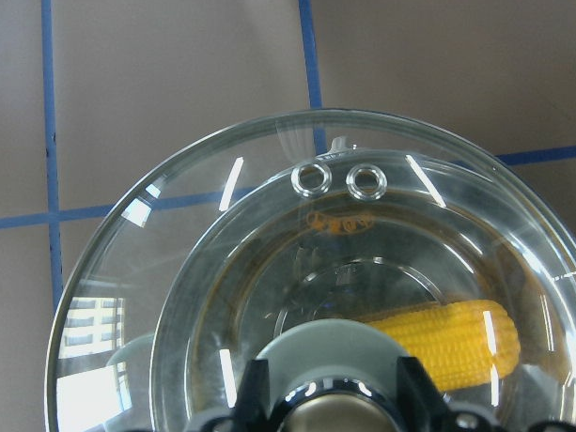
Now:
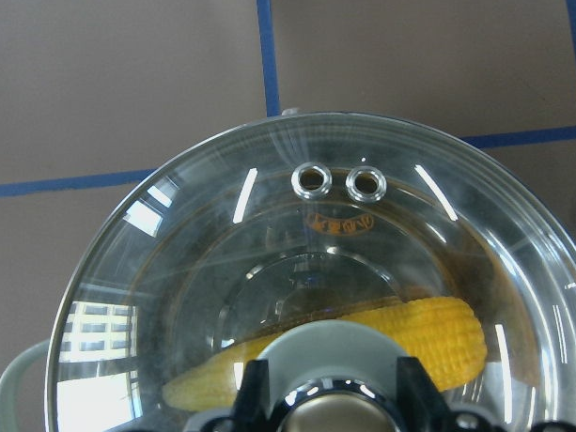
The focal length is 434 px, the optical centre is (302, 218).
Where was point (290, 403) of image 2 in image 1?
moved
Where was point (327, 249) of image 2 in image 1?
[373, 258]
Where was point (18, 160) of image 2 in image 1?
[102, 186]
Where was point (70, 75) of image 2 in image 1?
[145, 113]
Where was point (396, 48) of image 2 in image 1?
[430, 77]
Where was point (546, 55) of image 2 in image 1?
[570, 78]
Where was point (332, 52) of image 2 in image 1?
[372, 83]
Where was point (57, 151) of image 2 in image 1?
[135, 178]
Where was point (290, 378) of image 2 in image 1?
moved
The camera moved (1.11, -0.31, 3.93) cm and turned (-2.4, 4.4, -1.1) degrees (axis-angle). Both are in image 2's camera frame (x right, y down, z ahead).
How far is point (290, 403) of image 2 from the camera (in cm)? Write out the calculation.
Match in image 1: it moved, so can't triangulate
Depth by eye ≈ 13.6 cm
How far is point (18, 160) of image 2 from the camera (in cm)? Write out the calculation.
Match in image 1: (102, 186)
Lens distortion: small
Without the rotation = (102, 186) rotated by (2.4, -4.4, 1.1) degrees = (60, 162)
Shift in x = 60 - 18 = 42 px
Pixels from centre = 60 - 302 = -242 px
Depth = (focal length · move right - pixels from centre · move ahead) / shift = (434 · 1.11 - (-242) · 3.93) / 42 = (481.74 - (-951.06)) / 42 = 1432.8 / 42 = 34.1 cm
